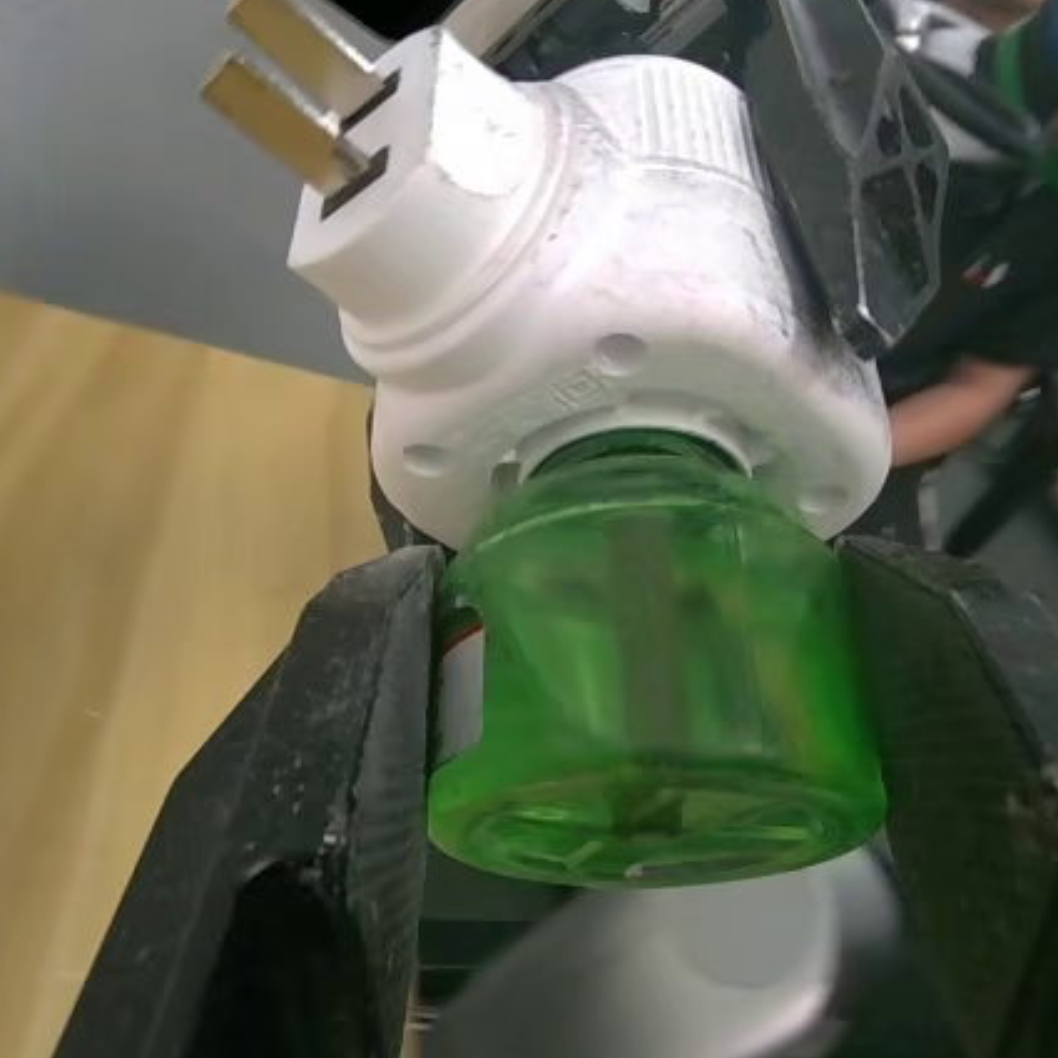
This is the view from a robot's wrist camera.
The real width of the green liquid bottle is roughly 33 millimetres.
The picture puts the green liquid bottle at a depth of 75 millimetres.
